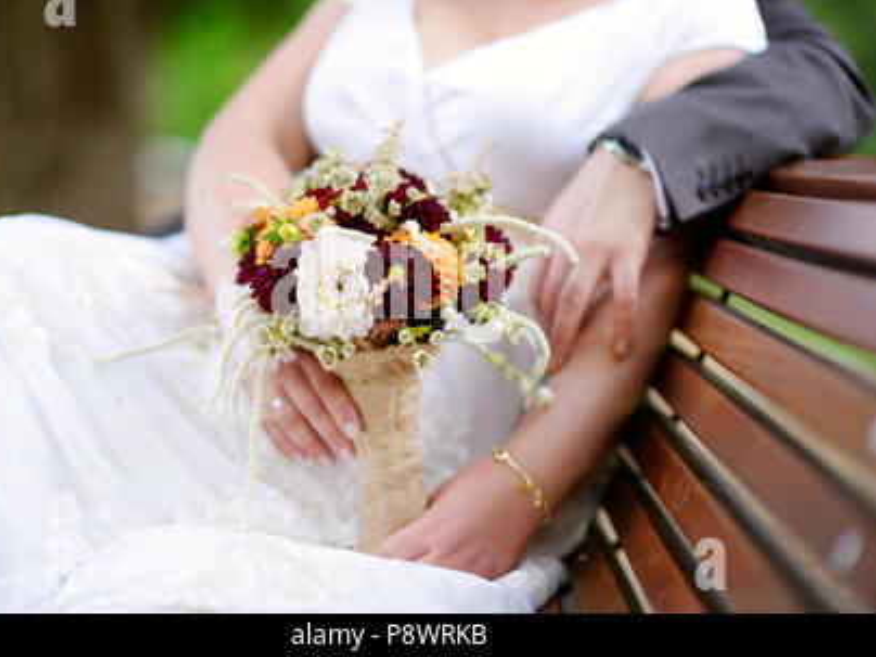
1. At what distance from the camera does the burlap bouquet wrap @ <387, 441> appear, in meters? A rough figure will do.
Close to 1.17 m.
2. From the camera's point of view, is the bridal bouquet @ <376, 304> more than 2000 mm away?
No.
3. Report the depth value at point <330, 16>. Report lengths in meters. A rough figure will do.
It's about 1.58 m away.
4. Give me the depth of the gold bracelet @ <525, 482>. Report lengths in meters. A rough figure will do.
It's about 1.21 m away.
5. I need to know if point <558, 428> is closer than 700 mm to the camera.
No.
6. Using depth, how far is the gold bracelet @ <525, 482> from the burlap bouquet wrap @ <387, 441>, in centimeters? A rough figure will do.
About 13 cm apart.
